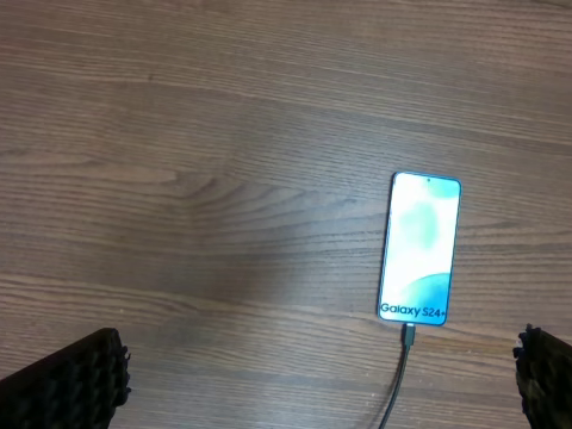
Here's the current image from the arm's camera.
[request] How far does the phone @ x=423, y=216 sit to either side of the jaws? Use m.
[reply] right by 0.118 m
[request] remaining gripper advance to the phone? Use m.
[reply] ~0.299 m
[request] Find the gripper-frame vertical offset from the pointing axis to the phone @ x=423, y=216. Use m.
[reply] down by 0.110 m
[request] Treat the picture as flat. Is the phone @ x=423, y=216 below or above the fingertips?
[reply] above
